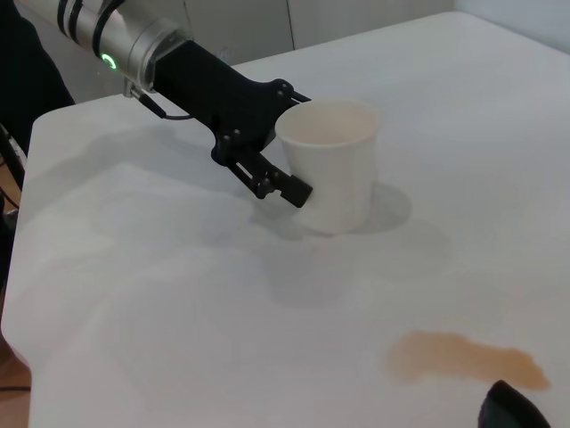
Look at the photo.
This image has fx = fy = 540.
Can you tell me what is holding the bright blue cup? The cup is white, not blue, and a black robot gripper is at its side.
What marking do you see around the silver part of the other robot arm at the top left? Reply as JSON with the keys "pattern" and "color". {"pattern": "bands", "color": "black"}
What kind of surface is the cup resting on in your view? A smooth white tabletop
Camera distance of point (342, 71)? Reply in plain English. Depth: 64.9 cm.
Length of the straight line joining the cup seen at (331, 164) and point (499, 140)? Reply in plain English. They're about 20.6 cm apart.
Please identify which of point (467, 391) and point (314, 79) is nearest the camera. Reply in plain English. Point (467, 391) is in front.
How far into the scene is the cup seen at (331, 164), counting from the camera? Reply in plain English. Approximately 35.5 cm.
